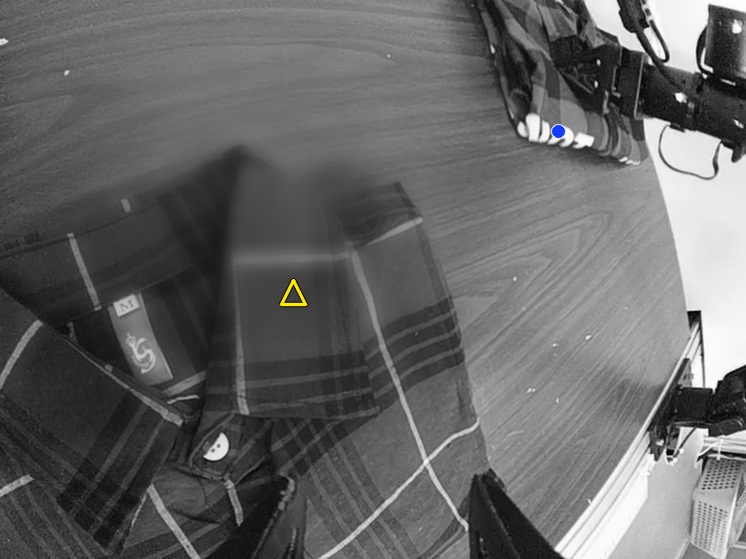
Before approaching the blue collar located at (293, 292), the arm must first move 4 cm left and 2 cm up.
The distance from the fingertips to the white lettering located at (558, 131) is 33 cm.
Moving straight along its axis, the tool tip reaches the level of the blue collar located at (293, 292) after 8 cm.
